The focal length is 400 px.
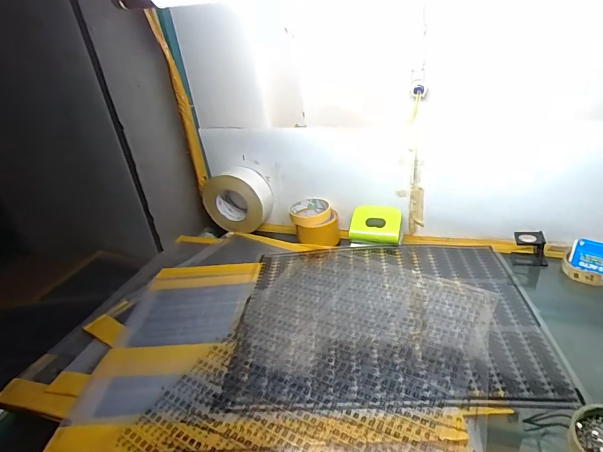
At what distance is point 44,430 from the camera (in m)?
0.57

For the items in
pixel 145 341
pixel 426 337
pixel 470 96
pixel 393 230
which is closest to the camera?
pixel 426 337

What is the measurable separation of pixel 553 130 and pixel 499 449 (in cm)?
61.8

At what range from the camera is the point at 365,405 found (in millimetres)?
469

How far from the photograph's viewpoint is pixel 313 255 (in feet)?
2.56

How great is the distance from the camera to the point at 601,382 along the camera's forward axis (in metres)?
0.66

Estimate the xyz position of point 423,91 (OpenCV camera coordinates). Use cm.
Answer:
(25.3, -27.8, 80.6)

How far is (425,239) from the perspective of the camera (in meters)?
0.80

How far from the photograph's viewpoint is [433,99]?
2.766 feet

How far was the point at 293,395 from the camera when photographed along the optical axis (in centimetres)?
50.1

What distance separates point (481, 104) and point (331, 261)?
0.48 metres

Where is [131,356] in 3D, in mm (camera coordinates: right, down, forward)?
(-254, 195, 611)

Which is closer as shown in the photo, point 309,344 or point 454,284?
point 309,344

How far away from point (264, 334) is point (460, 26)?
2.277 ft

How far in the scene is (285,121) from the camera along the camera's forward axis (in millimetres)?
947

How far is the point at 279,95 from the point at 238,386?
0.64 meters

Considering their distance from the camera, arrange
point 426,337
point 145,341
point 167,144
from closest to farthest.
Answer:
point 426,337, point 145,341, point 167,144

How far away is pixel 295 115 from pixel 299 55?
13.4 centimetres

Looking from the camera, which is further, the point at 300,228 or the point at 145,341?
the point at 300,228

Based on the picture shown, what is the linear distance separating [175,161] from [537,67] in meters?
0.93

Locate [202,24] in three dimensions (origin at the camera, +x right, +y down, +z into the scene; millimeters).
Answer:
(-195, -398, 797)

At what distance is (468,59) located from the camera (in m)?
0.80

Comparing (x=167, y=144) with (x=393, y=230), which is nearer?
(x=393, y=230)
